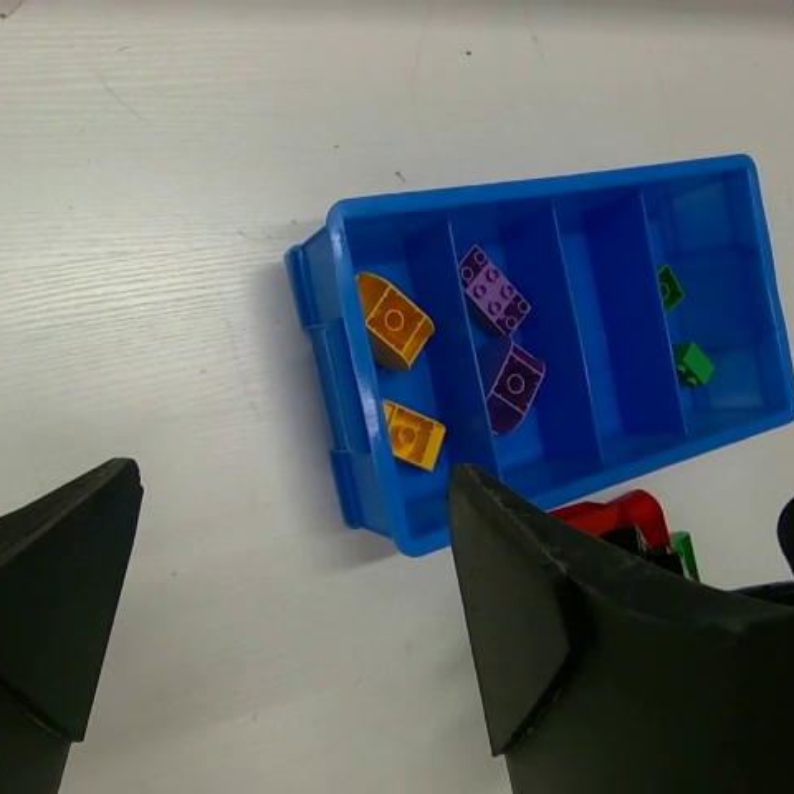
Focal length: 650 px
How far ahead of your fingertips is the purple rectangular brick located at 511,373, counting only the way the gripper faces? Report lengths in metres. Reply in plain English. Answer: About 0.211 metres.
Left of the end effector or right of it, where's the purple rectangular brick located at 511,373? Reply in plain English. Answer: Pretty sure it's right.
